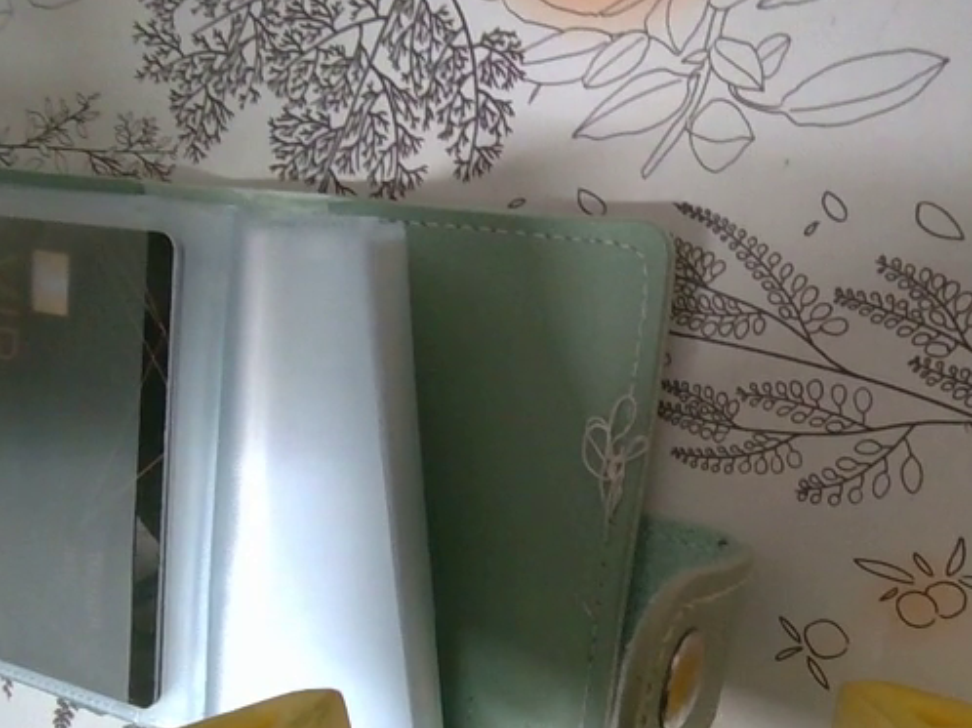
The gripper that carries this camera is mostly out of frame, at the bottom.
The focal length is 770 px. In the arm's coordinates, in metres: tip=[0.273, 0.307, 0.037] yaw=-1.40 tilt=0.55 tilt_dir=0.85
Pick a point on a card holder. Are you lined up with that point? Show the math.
Card holder: pixel (580, 615)
Spot straight below the gripper: (636, 673)
Offset right in the picture ≈ -0.009 m
Offset up in the picture ≈ 0.009 m
Picture right, in the arm's axes = (cos(yaw), sin(yaw)) = (cos(-1.40), sin(-1.40)) = (0.170, -0.985)
Picture up, in the arm's axes = (-sin(yaw), cos(yaw)) = (0.985, 0.170)
Move = offset right × picture right + offset up × picture up = -0.009 × (0.170, -0.985) + 0.009 × (0.985, 0.170) = (0.007, 0.010) m
New position = tip + move = (0.273, 0.307) + (0.007, 0.010) = (0.280, 0.317) m
Distance to move = √(0.007² + 0.010²) = 0.012 m
Lined up (within 0.02 m)? 0.012 < 0.02, so yes
